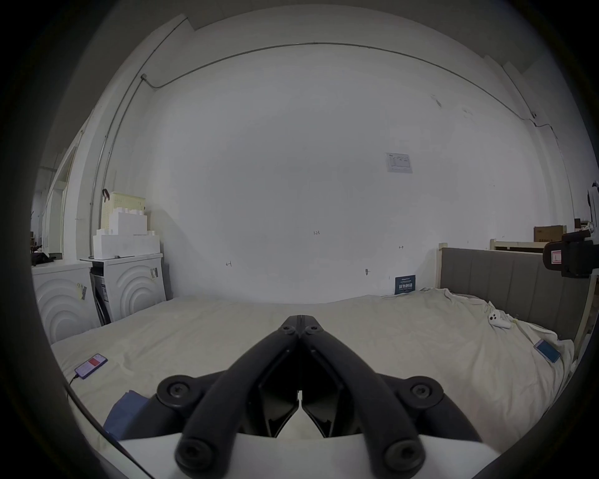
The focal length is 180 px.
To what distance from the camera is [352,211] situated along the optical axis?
114.9cm

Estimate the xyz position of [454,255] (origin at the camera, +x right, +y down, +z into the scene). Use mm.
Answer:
(1000, 98, 856)

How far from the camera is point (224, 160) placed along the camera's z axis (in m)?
1.20

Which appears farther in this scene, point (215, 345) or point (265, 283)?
point (265, 283)

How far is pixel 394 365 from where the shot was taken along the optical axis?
0.41 metres

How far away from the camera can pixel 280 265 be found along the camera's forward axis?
1.18m

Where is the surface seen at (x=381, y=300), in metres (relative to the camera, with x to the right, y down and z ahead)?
(0.510, 0.378, 0.996)

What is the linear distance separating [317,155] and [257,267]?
35.10 inches

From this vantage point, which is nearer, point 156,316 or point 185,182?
point 156,316

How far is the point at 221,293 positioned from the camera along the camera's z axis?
1.21m

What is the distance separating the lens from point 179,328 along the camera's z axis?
64.0 centimetres

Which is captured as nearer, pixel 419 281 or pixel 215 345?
pixel 215 345

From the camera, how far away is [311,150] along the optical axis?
1.16m

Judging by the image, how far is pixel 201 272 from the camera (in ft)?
4.01

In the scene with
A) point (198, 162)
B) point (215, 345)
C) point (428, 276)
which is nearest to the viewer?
point (215, 345)

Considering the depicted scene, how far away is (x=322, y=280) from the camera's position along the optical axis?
115.8 centimetres

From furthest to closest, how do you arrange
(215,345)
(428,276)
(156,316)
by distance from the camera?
(428,276)
(156,316)
(215,345)

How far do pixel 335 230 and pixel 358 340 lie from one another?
72.2cm

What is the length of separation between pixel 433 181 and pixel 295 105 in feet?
4.16

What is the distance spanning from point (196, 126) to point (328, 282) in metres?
1.75

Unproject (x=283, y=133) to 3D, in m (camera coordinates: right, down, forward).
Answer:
(-0.126, -0.800, 1.166)

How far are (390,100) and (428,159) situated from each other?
2.075 feet

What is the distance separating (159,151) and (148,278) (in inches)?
49.06
